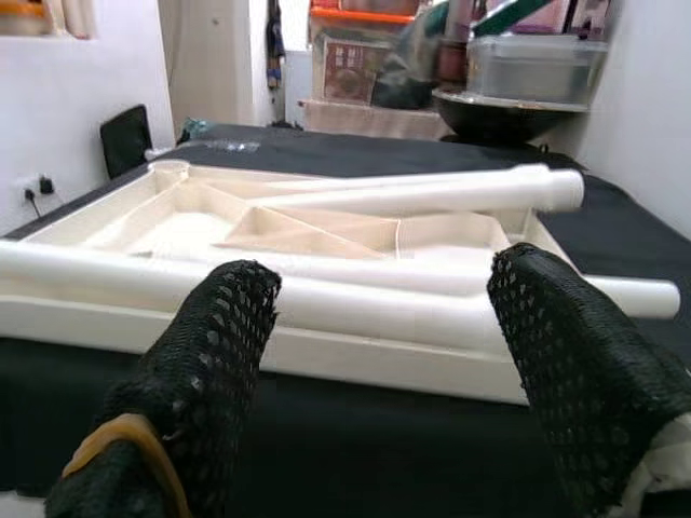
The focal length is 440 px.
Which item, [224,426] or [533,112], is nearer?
[224,426]

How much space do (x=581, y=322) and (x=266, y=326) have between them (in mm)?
63

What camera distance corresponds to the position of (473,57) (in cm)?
113.0

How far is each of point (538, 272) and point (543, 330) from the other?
1.1cm

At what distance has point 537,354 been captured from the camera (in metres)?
0.078

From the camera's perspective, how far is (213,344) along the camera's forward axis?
0.227 ft

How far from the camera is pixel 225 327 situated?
75 millimetres

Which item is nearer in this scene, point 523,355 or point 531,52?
point 523,355

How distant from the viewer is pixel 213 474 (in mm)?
65

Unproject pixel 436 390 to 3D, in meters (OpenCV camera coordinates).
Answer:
(0.054, 0.081, 0.257)

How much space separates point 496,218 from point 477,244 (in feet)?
0.117

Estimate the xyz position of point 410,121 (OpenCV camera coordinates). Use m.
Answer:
(0.213, -0.423, 1.411)

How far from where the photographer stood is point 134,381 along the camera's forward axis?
60 mm

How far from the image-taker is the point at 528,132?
1053mm

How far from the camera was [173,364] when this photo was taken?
0.063 metres

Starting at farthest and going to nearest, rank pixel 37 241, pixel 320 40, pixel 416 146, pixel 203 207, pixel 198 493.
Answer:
pixel 320 40
pixel 416 146
pixel 203 207
pixel 37 241
pixel 198 493

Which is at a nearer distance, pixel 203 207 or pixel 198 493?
pixel 198 493

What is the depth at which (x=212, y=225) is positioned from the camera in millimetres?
473

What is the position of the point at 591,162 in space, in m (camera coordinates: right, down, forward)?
(0.533, -0.194, 0.941)

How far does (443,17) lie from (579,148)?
0.612 meters

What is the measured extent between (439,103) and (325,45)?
48.2 centimetres

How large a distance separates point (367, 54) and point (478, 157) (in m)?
0.680

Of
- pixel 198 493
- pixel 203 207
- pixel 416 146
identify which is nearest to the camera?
pixel 198 493
